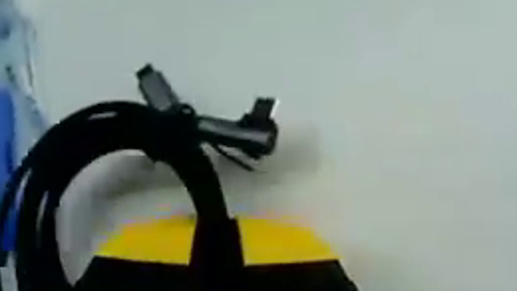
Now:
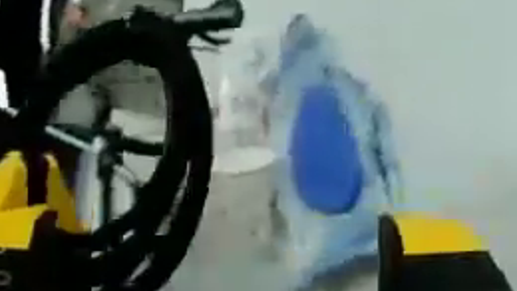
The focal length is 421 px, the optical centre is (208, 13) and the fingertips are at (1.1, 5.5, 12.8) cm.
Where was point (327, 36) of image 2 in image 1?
[25, 29]
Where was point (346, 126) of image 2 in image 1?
[9, 156]
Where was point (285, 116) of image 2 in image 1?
out of view
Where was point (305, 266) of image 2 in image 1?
out of view
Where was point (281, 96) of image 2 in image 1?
out of view
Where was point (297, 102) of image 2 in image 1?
out of view
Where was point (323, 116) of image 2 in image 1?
out of view
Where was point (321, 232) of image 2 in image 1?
out of view
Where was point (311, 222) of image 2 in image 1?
out of view
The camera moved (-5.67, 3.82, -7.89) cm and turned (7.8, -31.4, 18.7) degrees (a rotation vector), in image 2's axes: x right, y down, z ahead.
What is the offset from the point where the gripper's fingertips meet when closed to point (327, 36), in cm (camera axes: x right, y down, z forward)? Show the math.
Match in image 1: (25, 29)
Lens distortion: significant, but it mostly cancels in the depth
Corrected for the turn = (25, 29) rotated by (-7.8, 31.4, -18.7) degrees = (285, 103)
Shift in y = 103 - 36 = 67 px
Pixels from centre = 103 - 13 = 90 px
Depth = (focal length * move down - pixels from centre * move ahead) / shift = (421 * 3.82 - 90 * (-7.89)) / 67 = (1608.22 - (-710.1)) / 67 = 2318.32 / 67 = 34.6 cm
Right of the camera ~ 10.1 cm
Down from the camera ~ 2.0 cm
From the fingertips = (right, down, depth) - fingertips = (10.1, 2.0, 34.6) - (1.1, 5.5, 12.8) = (9.0, -3.5, 21.8) cm
Between the fingers? no
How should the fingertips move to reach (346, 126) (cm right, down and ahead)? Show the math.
Match in image 1: (9, 156)
Lens distortion: too large to triangulate
Estimated depth ~ 27.9 cm
Right of the camera ~ 9.8 cm
Down from the camera ~ 8.0 cm
From the fingertips = (right, down, depth) - fingertips = (9.8, 8.0, 27.9) - (1.1, 5.5, 12.8) = (8.7, 2.5, 15.1) cm
Between the fingers? no
